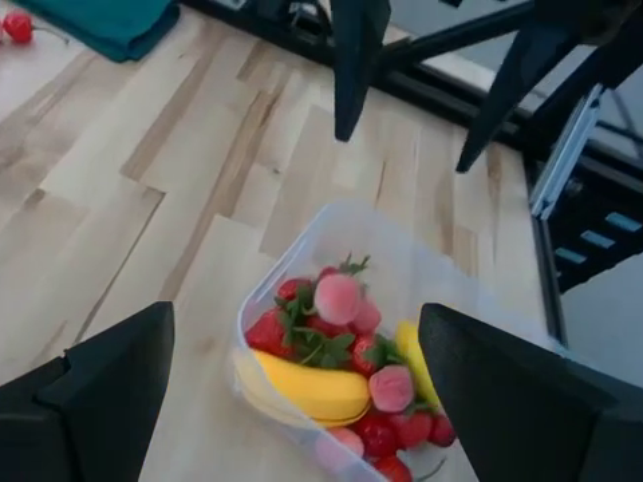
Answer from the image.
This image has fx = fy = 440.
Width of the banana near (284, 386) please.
Around 1.4 inches
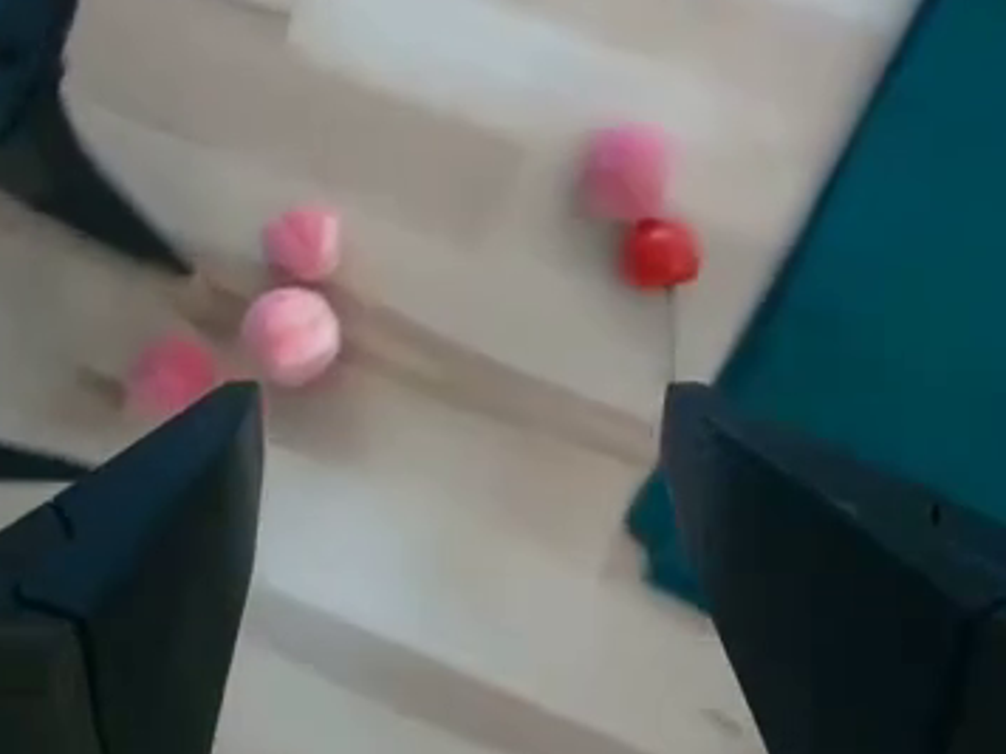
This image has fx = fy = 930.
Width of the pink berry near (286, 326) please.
Around 1.1 inches
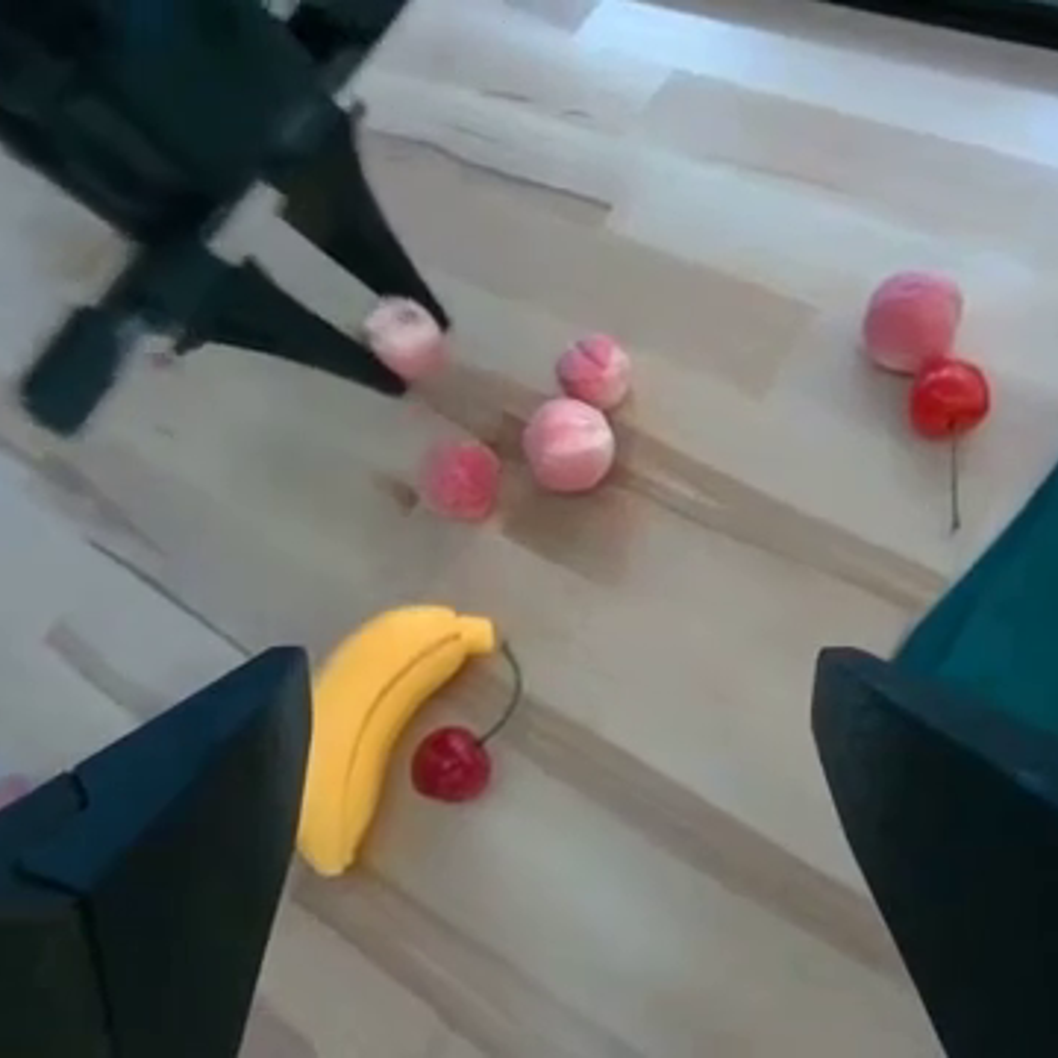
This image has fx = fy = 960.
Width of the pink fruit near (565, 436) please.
Around 1.2 inches
